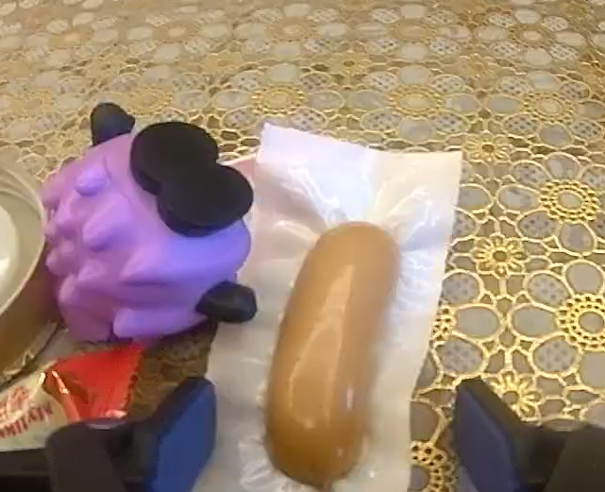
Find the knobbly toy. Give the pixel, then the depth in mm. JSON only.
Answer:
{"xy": [147, 247], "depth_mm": 159}

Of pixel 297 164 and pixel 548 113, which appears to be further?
pixel 548 113

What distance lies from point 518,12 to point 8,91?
8.61 inches

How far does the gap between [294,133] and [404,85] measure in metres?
0.05

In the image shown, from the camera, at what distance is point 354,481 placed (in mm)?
159

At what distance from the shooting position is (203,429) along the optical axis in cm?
11.8

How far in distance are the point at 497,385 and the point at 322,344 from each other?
4.8 cm

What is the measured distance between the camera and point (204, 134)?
17.6 centimetres

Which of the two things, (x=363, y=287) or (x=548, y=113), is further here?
(x=548, y=113)

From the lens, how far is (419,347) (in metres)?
0.18

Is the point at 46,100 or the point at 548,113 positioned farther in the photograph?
the point at 46,100

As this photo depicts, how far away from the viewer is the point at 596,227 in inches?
8.02

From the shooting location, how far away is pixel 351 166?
0.719 feet

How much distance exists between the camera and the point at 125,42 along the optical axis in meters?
0.28

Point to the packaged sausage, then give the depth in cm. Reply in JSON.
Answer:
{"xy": [331, 351], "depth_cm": 16.2}

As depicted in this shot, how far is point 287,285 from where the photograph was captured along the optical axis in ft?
0.62

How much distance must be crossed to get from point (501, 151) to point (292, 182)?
0.07 meters

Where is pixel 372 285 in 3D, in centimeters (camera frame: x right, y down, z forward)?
(1.7, 1.0, 17.4)

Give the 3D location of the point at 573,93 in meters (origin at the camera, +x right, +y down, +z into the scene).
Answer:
(0.101, -0.057, 0.244)
